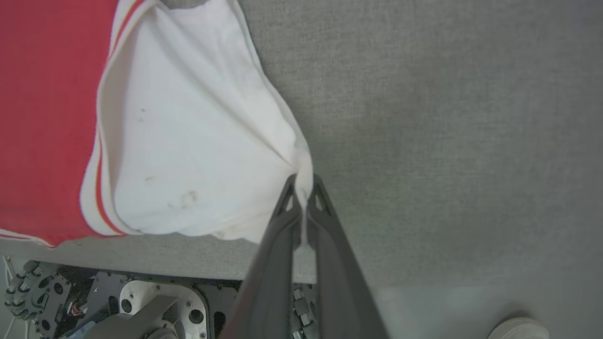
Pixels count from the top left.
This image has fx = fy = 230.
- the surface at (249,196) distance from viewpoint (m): 0.142
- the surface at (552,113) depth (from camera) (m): 0.122
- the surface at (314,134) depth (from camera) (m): 0.137
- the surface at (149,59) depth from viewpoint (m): 0.140
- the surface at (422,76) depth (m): 0.124
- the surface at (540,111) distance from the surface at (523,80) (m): 0.020
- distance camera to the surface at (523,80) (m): 0.120
